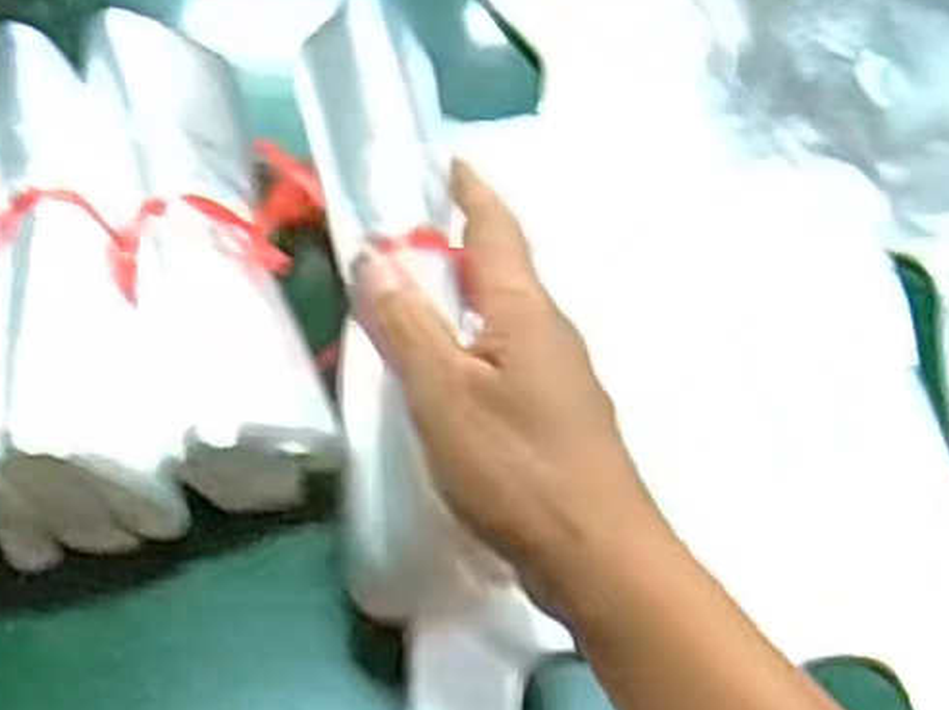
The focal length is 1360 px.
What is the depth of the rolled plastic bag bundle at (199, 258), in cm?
50.3
